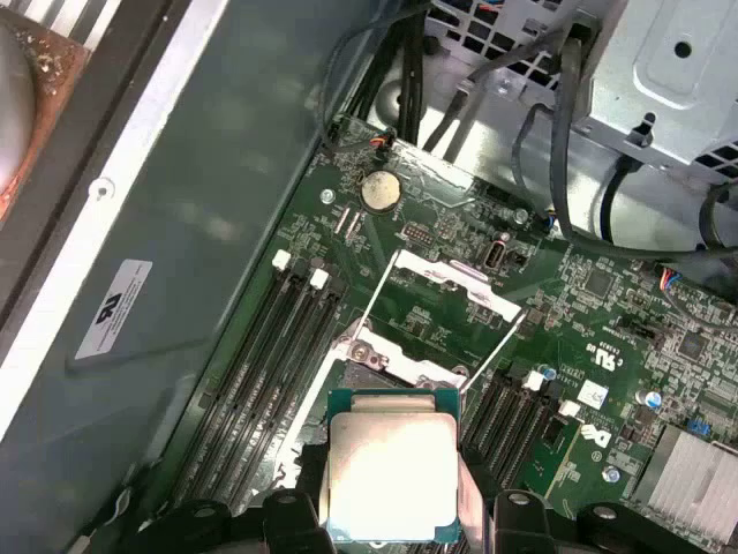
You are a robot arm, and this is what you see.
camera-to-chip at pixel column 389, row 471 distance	6.0in
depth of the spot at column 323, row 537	3.7in
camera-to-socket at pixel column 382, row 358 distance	9.2in
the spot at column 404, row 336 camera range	9.3in
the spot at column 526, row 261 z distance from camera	9.4in
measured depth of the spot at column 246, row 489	9.2in
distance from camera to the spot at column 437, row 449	6.0in
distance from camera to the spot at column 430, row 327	9.3in
